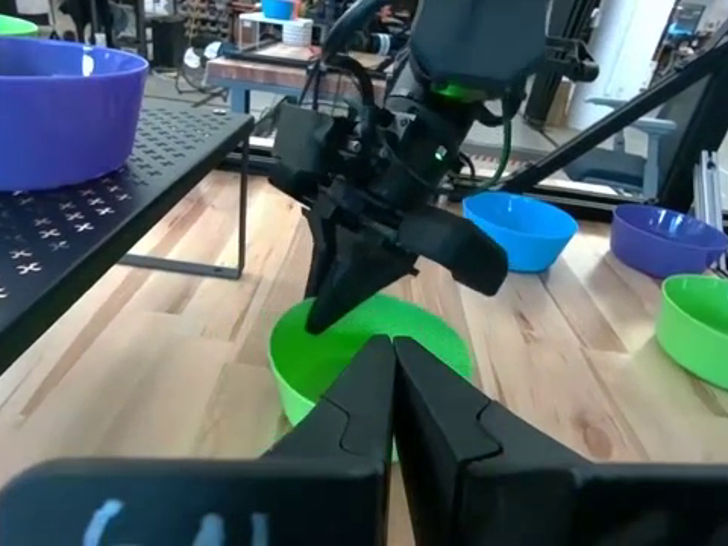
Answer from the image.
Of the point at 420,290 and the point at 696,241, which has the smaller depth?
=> the point at 420,290
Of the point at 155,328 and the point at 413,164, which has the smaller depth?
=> the point at 413,164
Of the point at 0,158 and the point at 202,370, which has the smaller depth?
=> the point at 0,158
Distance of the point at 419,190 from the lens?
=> about 11.5 in
